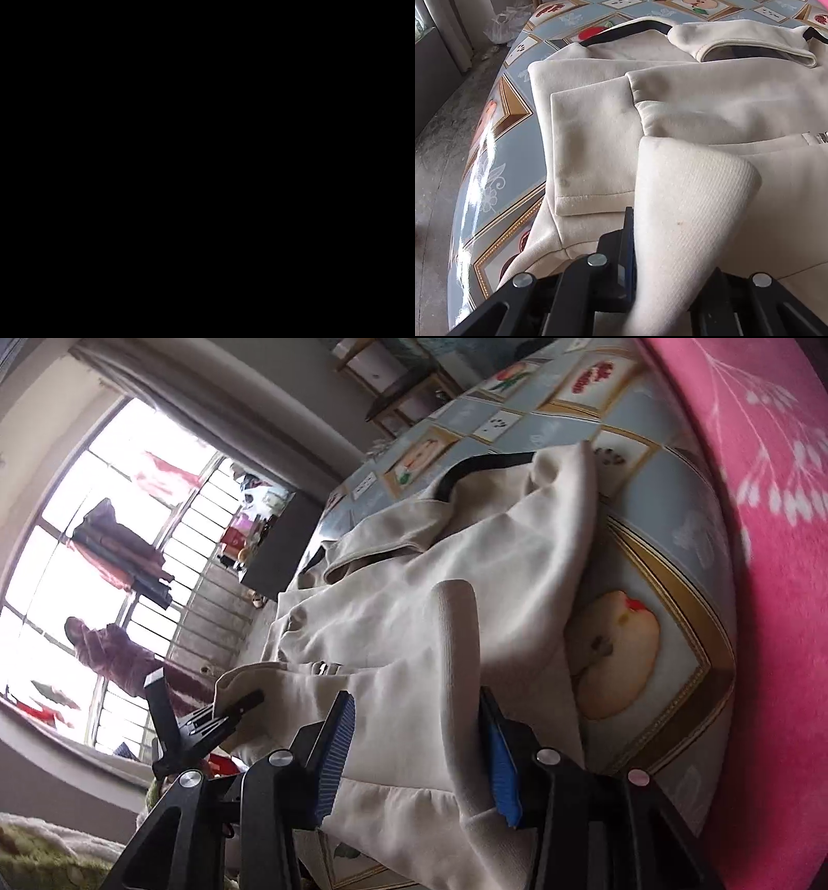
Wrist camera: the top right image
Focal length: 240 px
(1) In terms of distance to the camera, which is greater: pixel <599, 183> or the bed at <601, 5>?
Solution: The bed at <601, 5> is the farther one.
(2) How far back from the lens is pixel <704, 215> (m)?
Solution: Roughly 0.062 metres.
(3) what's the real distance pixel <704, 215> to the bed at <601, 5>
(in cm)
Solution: Approximately 43.9 centimetres.
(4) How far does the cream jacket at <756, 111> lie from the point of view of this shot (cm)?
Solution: Around 17.6 centimetres.
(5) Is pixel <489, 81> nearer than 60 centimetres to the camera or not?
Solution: No
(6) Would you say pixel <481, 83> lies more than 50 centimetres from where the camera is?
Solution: Yes
